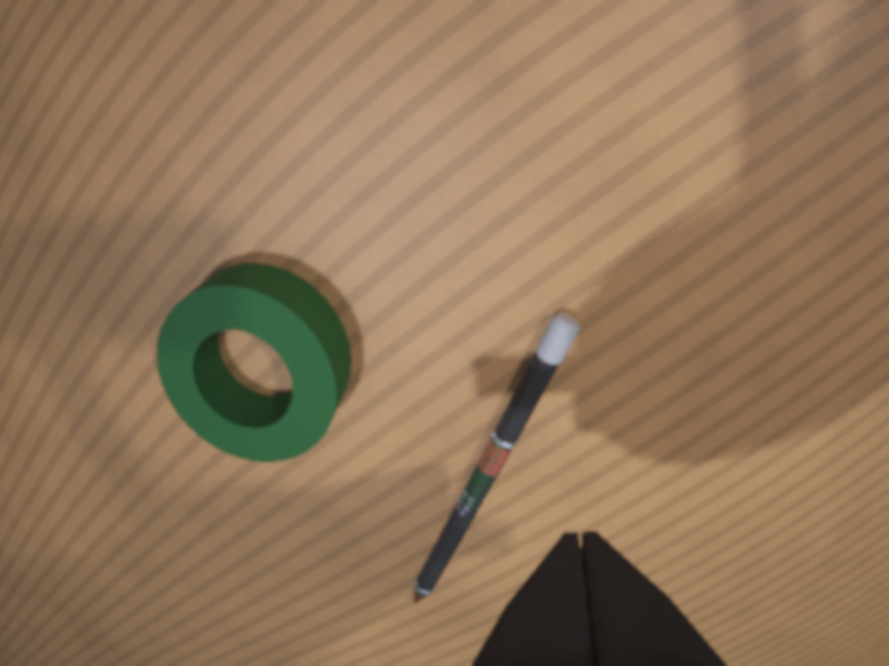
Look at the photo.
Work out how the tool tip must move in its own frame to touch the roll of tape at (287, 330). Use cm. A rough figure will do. left by 7 centimeters / up by 4 centimeters / forward by 4 centimeters
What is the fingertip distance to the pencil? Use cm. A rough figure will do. around 6 centimeters
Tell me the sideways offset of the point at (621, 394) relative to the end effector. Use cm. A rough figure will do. right by 2 centimeters
